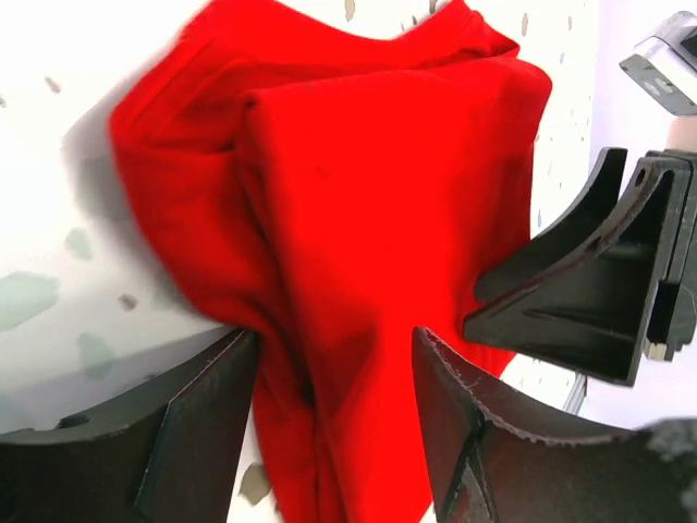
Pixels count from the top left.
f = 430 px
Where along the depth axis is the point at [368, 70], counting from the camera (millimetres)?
167
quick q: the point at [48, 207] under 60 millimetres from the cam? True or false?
false
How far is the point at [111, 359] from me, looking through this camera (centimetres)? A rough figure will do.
12
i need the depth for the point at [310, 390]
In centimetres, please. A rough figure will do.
16
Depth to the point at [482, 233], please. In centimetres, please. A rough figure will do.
25
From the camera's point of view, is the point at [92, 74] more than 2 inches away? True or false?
true
